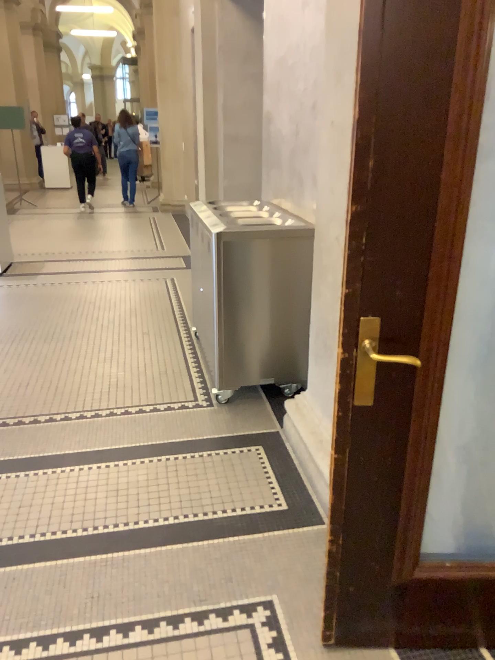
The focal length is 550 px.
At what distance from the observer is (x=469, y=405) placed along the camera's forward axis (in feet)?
5.54

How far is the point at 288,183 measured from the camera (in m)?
3.32

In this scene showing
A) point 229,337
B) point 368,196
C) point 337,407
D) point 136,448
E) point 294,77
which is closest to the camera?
point 368,196

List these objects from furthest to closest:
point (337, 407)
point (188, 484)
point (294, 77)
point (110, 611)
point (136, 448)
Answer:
point (294, 77) → point (136, 448) → point (188, 484) → point (110, 611) → point (337, 407)

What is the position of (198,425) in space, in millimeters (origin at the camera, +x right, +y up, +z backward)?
(-268, -522, -2930)

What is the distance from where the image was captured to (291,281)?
2904 millimetres

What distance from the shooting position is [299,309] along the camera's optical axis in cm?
295

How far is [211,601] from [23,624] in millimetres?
605

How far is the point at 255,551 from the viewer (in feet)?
6.77

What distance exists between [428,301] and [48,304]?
4.20m

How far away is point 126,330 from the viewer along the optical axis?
168 inches

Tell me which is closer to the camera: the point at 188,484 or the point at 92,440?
the point at 188,484

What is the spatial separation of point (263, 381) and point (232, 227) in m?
0.90

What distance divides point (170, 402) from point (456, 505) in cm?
179

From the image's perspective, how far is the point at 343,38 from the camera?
77.1 inches

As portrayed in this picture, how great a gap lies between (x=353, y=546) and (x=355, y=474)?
0.80 feet

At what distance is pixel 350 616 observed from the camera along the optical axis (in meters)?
1.64

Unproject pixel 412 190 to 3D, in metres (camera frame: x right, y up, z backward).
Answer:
(0.36, 0.30, -1.20)

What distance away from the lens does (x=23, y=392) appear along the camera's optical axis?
10.8 feet

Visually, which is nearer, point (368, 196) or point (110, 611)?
point (368, 196)

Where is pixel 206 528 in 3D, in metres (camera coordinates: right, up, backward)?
(-0.17, -0.80, -2.19)

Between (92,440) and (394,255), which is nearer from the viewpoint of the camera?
(394,255)

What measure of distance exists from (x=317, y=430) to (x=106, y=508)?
0.95 meters
